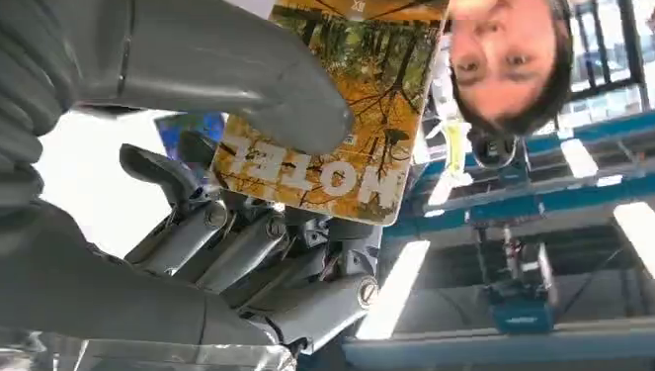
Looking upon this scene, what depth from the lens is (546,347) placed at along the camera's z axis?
6.419 ft

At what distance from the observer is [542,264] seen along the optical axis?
1.843 m

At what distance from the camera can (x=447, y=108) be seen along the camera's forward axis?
182.0 centimetres

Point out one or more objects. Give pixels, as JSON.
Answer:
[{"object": "orange-and-yellow picture card", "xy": [383, 86]}]

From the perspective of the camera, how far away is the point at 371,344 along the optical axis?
95.48 inches

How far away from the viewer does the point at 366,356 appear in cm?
245.6

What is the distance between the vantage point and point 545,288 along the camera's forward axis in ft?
5.962
